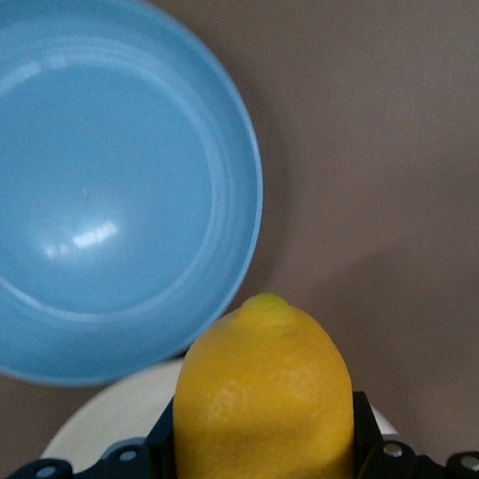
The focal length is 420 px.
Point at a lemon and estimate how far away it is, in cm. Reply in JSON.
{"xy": [264, 412], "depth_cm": 11.2}
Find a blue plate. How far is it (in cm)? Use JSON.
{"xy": [106, 187], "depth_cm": 21.6}
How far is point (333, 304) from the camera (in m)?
0.231
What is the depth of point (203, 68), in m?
0.206
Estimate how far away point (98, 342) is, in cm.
20.8
